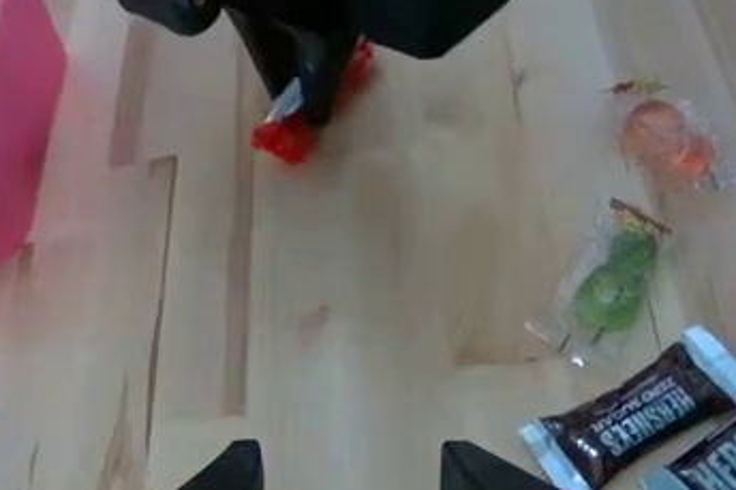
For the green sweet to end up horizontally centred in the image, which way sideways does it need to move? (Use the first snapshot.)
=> left
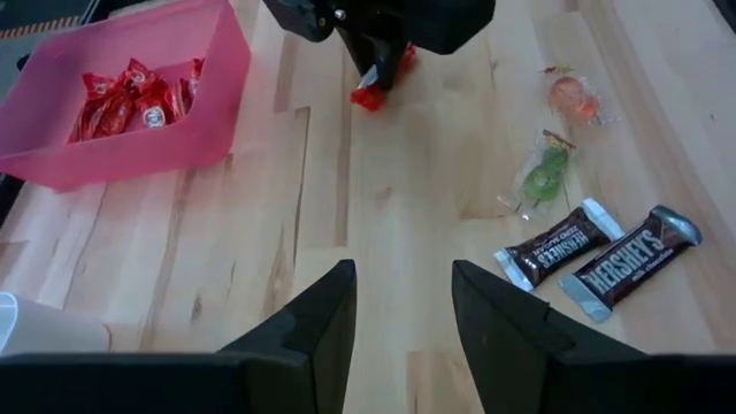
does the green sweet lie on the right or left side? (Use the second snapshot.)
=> right
